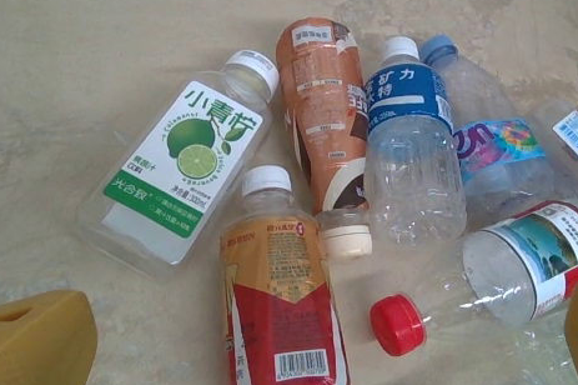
The TCP reaches the red cap after a tool-frame translation of 4.1 cm right, 14.6 cm down and 12.9 cm forward.
Along where the gripper points, the separation between its tips and the lime-labelled bottle located at column 152, row 205 is 14.4 cm.
The along-axis distance from the fingertips to the label located at column 177, row 171 works out to 16.7 cm.
The TCP must translate sideways to align with the lime-labelled bottle located at column 152, row 205, by 9.1 cm left.
In the left-right direction, the label located at column 177, row 171 is displaced from the claw by 8.3 cm left.
